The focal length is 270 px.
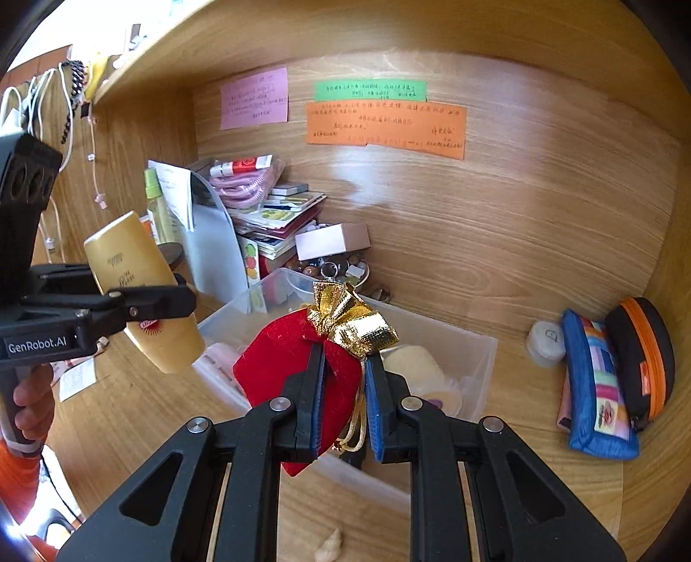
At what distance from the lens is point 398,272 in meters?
0.372

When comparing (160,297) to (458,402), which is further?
(458,402)

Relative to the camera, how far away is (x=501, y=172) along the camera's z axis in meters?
0.242

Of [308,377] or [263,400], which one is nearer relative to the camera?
[308,377]

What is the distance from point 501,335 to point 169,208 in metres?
0.516

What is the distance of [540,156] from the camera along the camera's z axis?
0.207m

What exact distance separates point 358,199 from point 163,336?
293mm

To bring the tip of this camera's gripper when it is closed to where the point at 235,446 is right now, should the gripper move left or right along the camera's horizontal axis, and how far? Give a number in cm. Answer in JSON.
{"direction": "left", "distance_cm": 2.9}

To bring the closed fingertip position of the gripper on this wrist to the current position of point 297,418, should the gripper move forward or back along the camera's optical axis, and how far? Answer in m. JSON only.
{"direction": "back", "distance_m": 0.056}

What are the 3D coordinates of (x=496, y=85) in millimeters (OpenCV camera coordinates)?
(167, -216, 187)

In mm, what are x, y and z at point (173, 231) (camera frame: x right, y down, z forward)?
(-261, -86, 350)

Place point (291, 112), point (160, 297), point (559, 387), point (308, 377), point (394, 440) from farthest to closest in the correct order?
point (291, 112), point (559, 387), point (160, 297), point (308, 377), point (394, 440)

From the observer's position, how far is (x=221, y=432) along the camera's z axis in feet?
0.220

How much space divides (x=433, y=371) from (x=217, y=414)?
215mm

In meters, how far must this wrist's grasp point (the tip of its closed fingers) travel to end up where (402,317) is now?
0.137

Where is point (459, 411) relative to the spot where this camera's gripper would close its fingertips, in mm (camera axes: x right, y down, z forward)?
(101, 71, 68)

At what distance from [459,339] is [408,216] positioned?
171 mm

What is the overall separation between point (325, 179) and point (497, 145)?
0.231 meters

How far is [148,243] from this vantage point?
0.115 meters

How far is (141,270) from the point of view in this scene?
0.114 metres

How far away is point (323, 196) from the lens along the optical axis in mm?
356

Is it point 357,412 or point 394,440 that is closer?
point 394,440

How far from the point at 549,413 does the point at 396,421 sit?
27.9 centimetres

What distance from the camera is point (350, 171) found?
1.081 feet

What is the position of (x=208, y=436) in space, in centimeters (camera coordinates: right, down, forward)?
(-3.8, 4.2, 6.0)

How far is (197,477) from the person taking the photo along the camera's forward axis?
1.82 inches

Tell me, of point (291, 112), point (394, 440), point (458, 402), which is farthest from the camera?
point (291, 112)
